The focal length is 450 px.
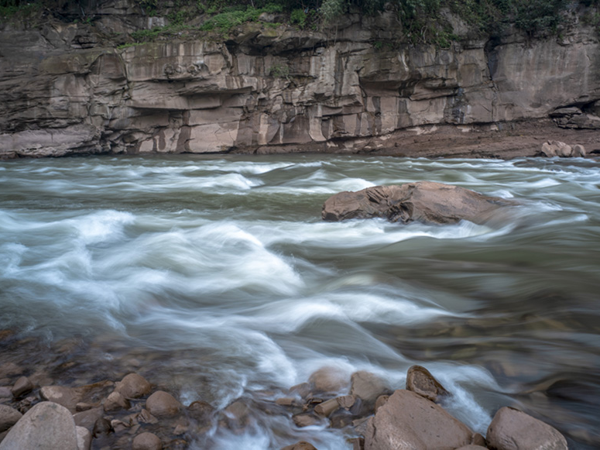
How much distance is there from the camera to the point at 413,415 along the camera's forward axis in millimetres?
2001

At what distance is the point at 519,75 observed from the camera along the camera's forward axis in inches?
718

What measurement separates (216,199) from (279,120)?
1044 centimetres

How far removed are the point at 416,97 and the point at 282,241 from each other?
14.8 m

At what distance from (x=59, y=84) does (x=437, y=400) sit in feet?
60.2

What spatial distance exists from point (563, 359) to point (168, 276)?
145 inches

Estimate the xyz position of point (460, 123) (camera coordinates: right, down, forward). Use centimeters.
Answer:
(693, -438, 1888)

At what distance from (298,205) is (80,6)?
52.0ft

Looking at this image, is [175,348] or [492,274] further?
[492,274]

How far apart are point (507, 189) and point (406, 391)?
8641mm

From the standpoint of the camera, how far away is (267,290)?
4459 millimetres

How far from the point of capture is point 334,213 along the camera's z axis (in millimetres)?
6851

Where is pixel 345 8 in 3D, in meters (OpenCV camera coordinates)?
(1.75, -8.23, 16.86)

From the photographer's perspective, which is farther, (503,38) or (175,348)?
(503,38)

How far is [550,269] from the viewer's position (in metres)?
4.33

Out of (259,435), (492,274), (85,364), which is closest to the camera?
(259,435)

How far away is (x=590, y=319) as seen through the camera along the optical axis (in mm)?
3177

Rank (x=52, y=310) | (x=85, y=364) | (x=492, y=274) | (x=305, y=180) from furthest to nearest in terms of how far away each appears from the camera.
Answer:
(x=305, y=180) > (x=492, y=274) > (x=52, y=310) > (x=85, y=364)

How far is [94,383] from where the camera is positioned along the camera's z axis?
2.62 metres

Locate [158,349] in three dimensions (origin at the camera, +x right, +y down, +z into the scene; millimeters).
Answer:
(-966, 855, 3128)

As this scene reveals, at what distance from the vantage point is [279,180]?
11.9 metres

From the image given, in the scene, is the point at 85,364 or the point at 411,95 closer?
the point at 85,364

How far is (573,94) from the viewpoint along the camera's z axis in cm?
1759
